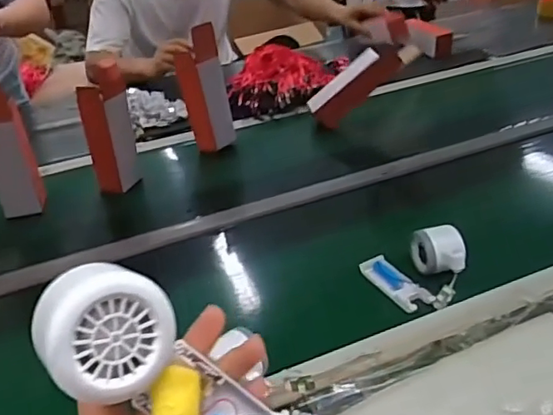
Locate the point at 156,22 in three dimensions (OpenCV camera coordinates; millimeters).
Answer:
(-360, -557, 1601)

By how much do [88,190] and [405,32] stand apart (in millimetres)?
855

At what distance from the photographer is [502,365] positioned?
22.91 inches

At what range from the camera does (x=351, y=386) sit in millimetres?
580

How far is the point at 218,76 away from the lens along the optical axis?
3.440ft

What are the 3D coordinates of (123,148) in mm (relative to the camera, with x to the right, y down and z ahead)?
(-276, -108, 977)

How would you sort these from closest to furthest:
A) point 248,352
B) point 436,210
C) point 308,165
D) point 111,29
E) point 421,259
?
point 248,352 < point 421,259 < point 308,165 < point 111,29 < point 436,210

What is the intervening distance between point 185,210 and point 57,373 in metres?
0.867

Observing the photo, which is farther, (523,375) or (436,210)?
(436,210)

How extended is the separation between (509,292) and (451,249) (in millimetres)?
82

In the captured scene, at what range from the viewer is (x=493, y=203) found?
6.208ft

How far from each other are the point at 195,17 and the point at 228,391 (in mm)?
1506

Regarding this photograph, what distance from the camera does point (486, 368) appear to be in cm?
58.2

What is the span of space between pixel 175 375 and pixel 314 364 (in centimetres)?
38.2

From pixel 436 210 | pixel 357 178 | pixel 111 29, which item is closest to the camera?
pixel 357 178

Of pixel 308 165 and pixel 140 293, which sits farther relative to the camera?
pixel 308 165

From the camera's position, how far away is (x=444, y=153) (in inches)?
38.73

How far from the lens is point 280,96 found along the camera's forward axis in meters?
1.242

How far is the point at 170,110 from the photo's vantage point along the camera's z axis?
1.243 metres

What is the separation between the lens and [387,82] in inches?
58.72

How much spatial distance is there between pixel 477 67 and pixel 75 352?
1.401 metres

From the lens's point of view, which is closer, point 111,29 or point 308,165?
point 308,165

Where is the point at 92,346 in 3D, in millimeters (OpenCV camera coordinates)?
(-81, 60, 245)
